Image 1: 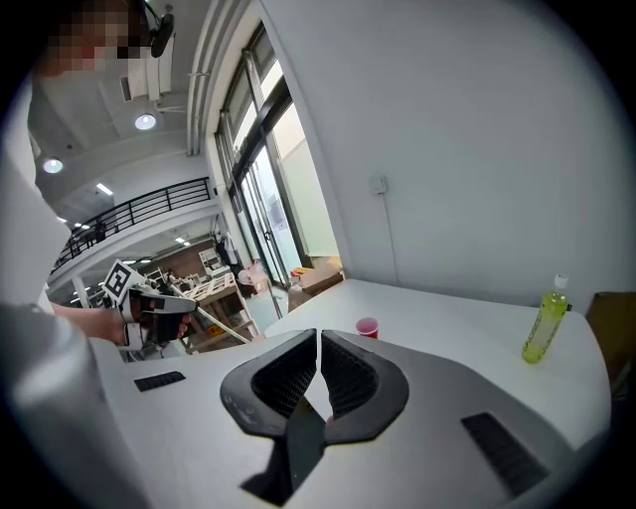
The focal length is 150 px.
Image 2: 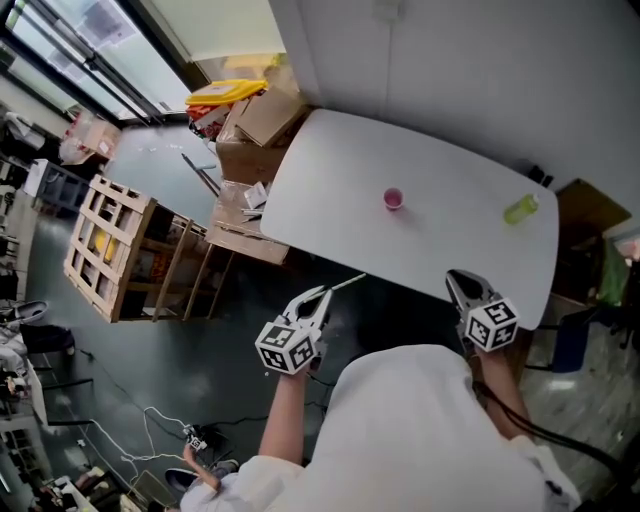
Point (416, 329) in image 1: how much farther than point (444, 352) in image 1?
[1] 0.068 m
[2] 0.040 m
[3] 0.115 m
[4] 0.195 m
[3] 0.115 m
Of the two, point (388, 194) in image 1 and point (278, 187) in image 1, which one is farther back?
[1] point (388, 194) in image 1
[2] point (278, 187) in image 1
[2] point (278, 187) in image 1
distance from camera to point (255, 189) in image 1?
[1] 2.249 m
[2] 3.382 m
[1] 2.249 m
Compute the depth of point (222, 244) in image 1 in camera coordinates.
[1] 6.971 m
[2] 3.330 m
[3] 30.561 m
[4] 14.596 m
[2] 3.330 m
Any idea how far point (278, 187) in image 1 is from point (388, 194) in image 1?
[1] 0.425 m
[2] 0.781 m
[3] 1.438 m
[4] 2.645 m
[3] 1.438 m
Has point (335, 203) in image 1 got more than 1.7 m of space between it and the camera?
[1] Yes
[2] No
[2] No
